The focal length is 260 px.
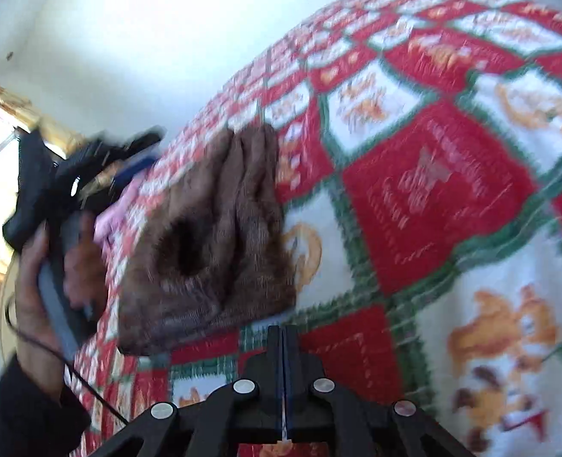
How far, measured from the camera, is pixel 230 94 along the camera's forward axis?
0.662m

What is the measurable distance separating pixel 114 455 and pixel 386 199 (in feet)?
0.498

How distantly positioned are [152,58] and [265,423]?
2261 mm

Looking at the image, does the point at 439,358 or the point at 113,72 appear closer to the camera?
the point at 439,358

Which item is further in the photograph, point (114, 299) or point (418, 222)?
point (114, 299)

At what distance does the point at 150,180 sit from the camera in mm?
952

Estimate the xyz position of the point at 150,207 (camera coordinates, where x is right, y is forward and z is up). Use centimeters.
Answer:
(-33.3, 61.5, 6.1)

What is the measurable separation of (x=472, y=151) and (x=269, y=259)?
5.17 inches

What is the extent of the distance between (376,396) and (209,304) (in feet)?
0.368

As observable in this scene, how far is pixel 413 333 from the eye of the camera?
8.5cm

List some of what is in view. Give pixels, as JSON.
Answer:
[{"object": "quilt-covered bed", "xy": [437, 192]}, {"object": "brown knit garment", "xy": [215, 235]}]

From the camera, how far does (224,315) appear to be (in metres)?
0.155

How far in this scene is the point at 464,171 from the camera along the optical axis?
10.4 centimetres

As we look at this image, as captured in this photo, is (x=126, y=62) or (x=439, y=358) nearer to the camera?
(x=439, y=358)

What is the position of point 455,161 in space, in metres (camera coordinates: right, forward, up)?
(0.088, 0.110, 0.037)

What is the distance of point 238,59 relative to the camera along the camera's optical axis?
167.0 cm

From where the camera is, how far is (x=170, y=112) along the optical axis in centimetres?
187.3

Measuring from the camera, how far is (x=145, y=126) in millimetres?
1907
